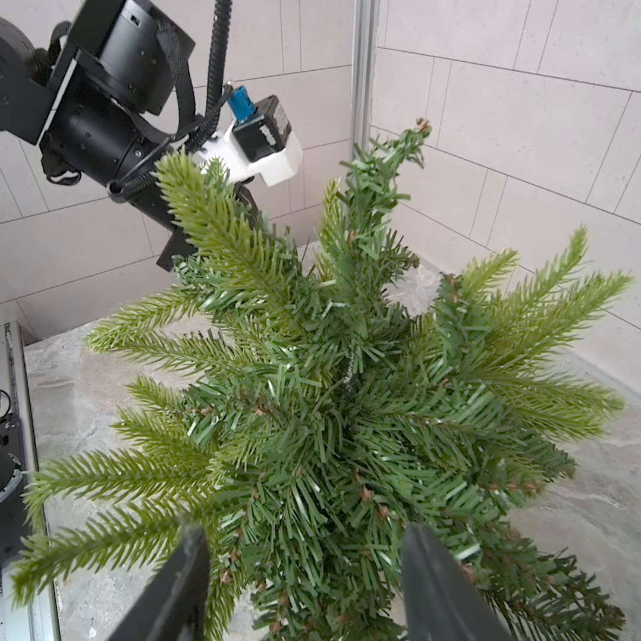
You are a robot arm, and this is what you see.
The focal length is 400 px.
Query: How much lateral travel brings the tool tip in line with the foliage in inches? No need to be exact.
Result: 1 to the right
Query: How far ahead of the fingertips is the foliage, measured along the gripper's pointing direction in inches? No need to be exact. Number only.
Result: 4
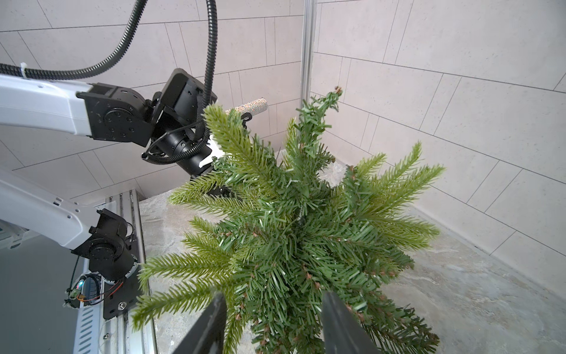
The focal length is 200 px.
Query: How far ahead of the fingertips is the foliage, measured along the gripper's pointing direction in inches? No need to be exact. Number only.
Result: 4
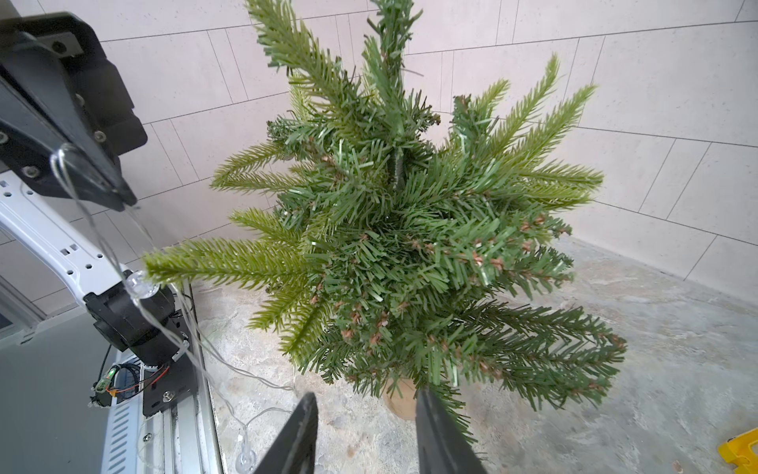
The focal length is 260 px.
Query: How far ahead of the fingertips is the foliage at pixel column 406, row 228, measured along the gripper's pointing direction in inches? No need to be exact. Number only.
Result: 4
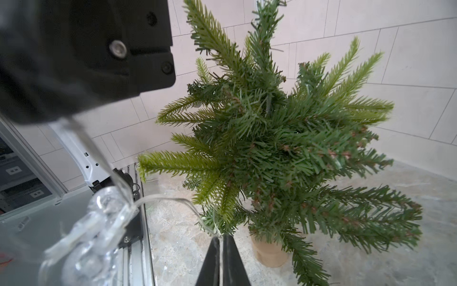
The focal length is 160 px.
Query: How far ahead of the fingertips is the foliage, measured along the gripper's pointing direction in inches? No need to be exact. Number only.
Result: 3
